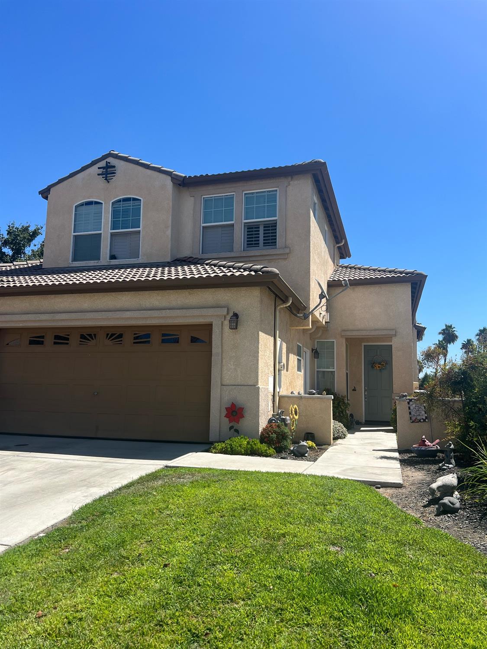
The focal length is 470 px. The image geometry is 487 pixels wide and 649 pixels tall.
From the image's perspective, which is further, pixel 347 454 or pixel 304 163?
pixel 304 163

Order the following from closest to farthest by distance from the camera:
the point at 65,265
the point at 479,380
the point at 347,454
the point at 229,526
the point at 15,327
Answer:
1. the point at 229,526
2. the point at 479,380
3. the point at 347,454
4. the point at 15,327
5. the point at 65,265

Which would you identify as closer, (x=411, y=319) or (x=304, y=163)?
(x=304, y=163)

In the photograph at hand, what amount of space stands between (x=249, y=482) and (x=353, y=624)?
3351 millimetres

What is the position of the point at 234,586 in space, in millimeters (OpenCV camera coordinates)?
(-64, 1952, 3486)

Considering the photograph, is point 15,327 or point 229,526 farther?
point 15,327

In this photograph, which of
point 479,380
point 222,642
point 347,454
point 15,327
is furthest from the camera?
point 15,327

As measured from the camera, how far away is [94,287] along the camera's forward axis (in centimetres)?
1067

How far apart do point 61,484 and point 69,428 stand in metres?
4.81

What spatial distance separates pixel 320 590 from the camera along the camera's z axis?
11.2 feet

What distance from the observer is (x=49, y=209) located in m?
14.7

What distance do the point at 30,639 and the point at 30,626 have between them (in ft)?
0.45

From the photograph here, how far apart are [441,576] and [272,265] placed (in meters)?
9.93

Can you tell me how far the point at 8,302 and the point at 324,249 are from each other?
974cm

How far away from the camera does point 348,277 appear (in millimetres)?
16859

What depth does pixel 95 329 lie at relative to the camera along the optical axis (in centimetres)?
1126

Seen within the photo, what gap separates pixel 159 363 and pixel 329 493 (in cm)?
579

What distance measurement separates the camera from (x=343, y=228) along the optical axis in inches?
715

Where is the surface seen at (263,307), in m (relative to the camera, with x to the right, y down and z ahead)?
(0.43, -0.36, 10.18)

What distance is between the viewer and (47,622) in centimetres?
316

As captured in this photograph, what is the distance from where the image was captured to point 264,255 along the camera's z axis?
12.9m

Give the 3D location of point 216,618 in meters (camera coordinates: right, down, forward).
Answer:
(-0.18, 1.98, 3.15)

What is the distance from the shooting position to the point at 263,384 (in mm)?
10102
